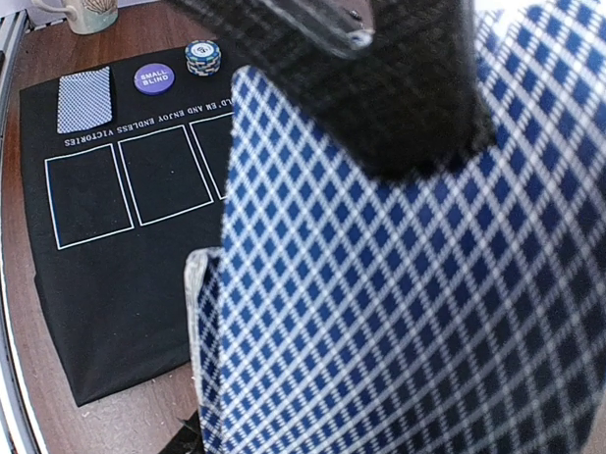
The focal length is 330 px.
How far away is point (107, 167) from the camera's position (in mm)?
275

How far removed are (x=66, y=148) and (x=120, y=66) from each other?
0.130 meters

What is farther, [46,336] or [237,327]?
[46,336]

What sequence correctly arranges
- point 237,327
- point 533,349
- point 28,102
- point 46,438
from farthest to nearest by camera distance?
point 28,102
point 46,438
point 237,327
point 533,349

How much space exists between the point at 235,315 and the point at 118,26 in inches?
19.26

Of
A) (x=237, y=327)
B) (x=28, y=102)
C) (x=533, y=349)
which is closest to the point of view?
(x=533, y=349)

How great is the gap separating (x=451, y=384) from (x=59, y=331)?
0.909ft

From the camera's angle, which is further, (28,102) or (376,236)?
(28,102)

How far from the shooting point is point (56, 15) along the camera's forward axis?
344mm

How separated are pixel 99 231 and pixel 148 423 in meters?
0.165

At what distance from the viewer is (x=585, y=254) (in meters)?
0.030

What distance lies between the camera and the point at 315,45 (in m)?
0.037

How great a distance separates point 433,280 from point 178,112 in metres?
0.346

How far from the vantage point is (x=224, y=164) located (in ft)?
1.041

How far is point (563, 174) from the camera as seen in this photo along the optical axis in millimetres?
31

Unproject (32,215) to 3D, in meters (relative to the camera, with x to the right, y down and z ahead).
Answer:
(-0.240, -0.010, 0.229)

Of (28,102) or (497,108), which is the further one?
(28,102)

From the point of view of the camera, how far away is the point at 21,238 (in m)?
0.235

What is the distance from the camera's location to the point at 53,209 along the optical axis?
23.8 cm

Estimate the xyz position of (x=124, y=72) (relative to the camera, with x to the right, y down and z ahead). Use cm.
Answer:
(-20.8, -18.1, 32.2)

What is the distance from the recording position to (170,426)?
0.220 meters

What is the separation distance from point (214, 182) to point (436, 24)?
293 millimetres

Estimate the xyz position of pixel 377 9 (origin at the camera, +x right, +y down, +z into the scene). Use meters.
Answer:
(0.008, -0.025, 0.032)
